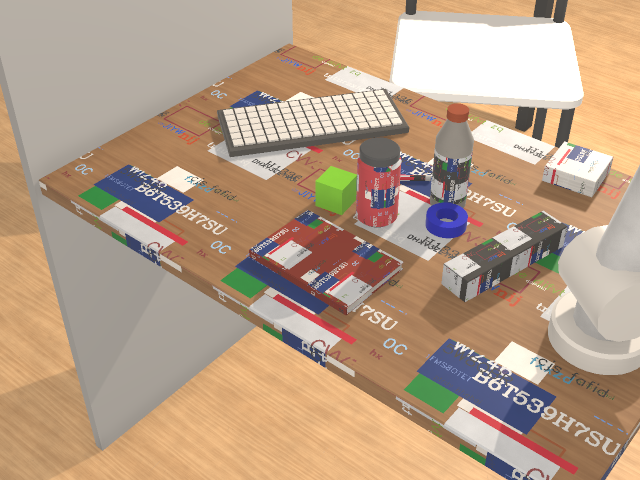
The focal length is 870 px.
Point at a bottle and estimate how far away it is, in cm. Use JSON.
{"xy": [452, 158], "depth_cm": 122.3}
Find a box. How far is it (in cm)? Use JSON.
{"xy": [577, 169], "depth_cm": 131.9}
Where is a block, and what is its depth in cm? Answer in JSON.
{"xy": [335, 190], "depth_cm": 125.8}
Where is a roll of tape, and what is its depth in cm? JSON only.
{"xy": [443, 226], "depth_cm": 122.8}
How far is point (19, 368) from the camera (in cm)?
194.2
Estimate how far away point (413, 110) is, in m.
1.507
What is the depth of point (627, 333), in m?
1.006
